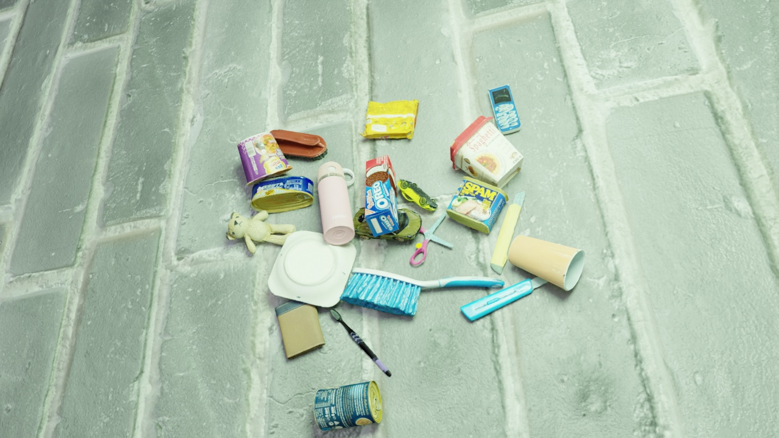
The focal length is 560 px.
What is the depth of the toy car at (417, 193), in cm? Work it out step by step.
Opposite edges: (398, 180), (433, 211)
True span parallel to the image plane ≈ 10.1 cm
Span in pixels = √((433 - 398)² + (211 - 180)²) = 47 px
Distance from the camera = focal length · true span / span in pixels = 560 · 10.1 / 47 = 120.3 cm
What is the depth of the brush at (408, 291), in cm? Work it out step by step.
Opposite edges: (350, 275), (503, 287)
True span parallel to the image plane ≈ 30.2 cm
Span in pixels = √((503 - 350)² + (287 - 275)²) = 153 px
Distance from the camera = focal length · true span / span in pixels = 560 · 30.2 / 153 = 110.5 cm
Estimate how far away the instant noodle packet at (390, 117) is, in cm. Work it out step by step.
Opposite edges: (365, 119), (416, 119)
True span parallel to the image plane ≈ 11.7 cm
Span in pixels = 416 - 365 = 51 px
Distance from the camera = focal length · true span / span in pixels = 560 · 11.7 / 51 = 128.5 cm
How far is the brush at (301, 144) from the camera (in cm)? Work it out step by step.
Opposite edges: (274, 137), (326, 145)
True span parallel to the image plane ≈ 12.6 cm
Span in pixels = √((326 - 274)² + (145 - 137)²) = 53 px
Distance from the camera = focal length · true span / span in pixels = 560 · 12.6 / 53 = 133.1 cm
